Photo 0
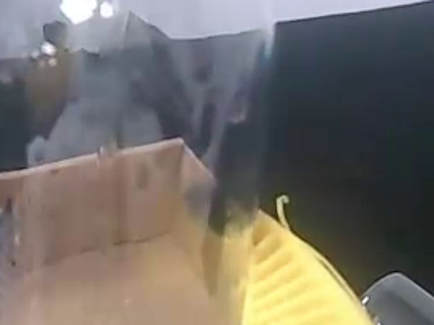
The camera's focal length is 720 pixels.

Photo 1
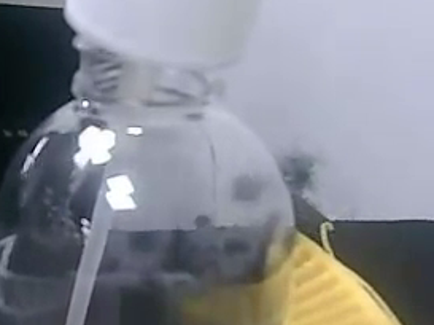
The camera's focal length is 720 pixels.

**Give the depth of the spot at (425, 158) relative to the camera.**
977 millimeters.

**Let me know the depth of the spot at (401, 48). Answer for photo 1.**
997 millimeters.

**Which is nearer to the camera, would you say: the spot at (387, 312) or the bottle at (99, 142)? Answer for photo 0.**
The bottle at (99, 142).

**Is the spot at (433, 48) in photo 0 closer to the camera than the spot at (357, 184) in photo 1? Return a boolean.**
True

